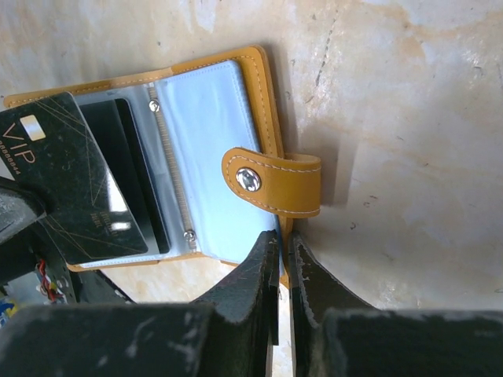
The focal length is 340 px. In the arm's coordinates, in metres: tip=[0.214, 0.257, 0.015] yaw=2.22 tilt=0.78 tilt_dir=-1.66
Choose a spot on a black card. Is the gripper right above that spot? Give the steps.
Black card: pixel (42, 139)
Going straight down, the gripper lands at: (290, 233)
Offset right in the image ≈ -0.113 m
Offset up in the image ≈ 0.037 m
Image right, in the arm's axes = (cos(yaw), sin(yaw)) = (cos(2.22), sin(2.22)) = (-0.605, 0.797)
Image up, in the arm's axes = (-sin(yaw), cos(yaw)) = (-0.797, -0.605)
Move = offset right × image right + offset up × image up = -0.113 × (-0.605, 0.797) + 0.037 × (-0.797, -0.605) = (0.039, -0.112) m
New position = tip + move = (0.214, 0.257) + (0.039, -0.112) = (0.253, 0.145) m
Length of the move = √(0.039² + (-0.112)²) = 0.119 m
Lined up (within 0.02 m)? 0.119 ≥ 0.02, so no
